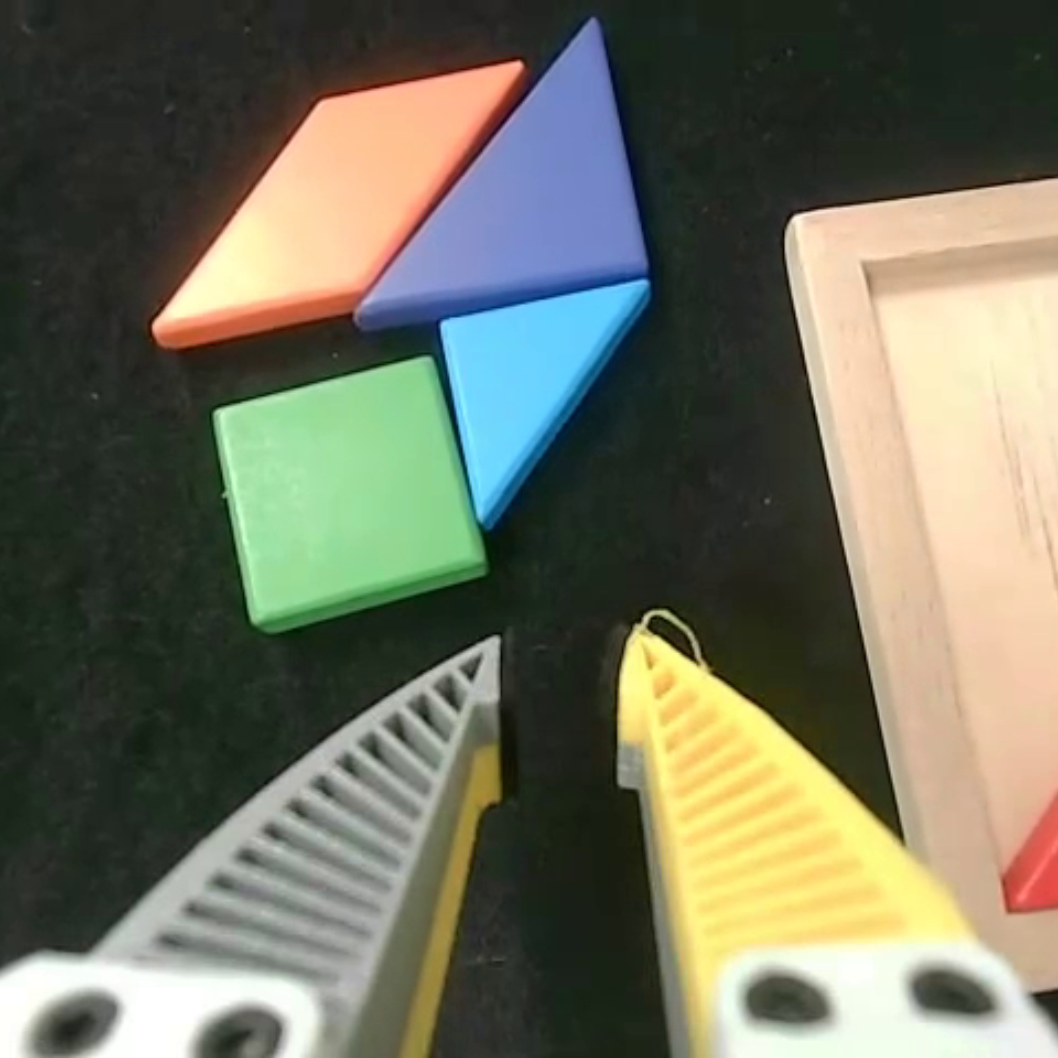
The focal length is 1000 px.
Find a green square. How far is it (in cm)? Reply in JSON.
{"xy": [351, 492], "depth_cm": 14.6}
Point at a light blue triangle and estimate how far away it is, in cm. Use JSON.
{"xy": [530, 382], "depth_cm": 15.1}
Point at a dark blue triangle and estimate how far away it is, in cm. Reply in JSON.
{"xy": [527, 199], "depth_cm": 15.8}
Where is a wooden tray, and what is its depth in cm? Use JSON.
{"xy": [834, 441], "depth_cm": 15.5}
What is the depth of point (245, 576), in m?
0.144
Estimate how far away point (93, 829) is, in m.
0.145
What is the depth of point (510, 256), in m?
0.155
